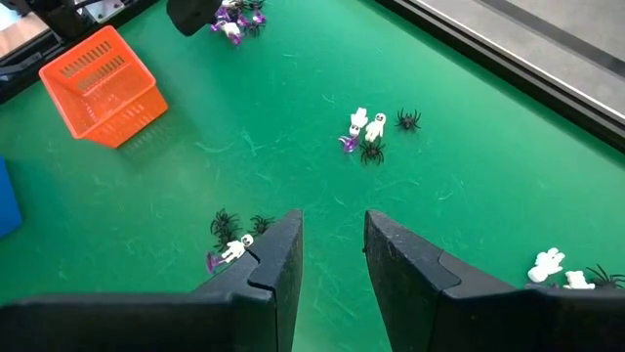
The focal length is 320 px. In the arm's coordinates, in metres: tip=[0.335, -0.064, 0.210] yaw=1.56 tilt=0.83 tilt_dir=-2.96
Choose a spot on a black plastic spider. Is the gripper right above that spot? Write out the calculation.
Black plastic spider: pixel (608, 280)
Where the gripper would land: (365, 292)
Offset right in the picture ≈ 0.207 m
Offset up in the picture ≈ 0.007 m
Picture right, in the arm's axes = (cos(yaw), sin(yaw)) = (cos(1.56), sin(1.56)) = (0.011, 1.000)
Picture up, in the arm's axes = (-sin(yaw), cos(yaw)) = (-1.000, 0.011)
Move = offset right · picture right + offset up · picture up = 0.207 · (0.011, 1.000) + 0.007 · (-1.000, 0.011) = (-0.005, 0.207) m
Goal = tip + move = (0.335, -0.064) + (-0.005, 0.207) = (0.330, 0.143) m
Length of the move = √((-0.005)² + 0.207²) = 0.207 m
Lined up (within 0.02 m)? 0.207 ≥ 0.02, so no
